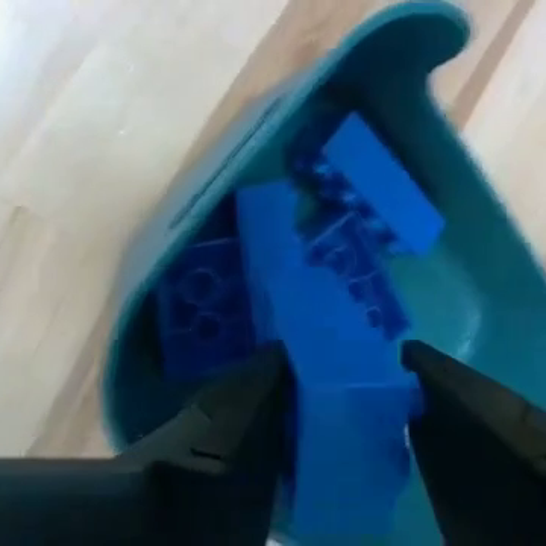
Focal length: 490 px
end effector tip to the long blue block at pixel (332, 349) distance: 1.9 centimetres
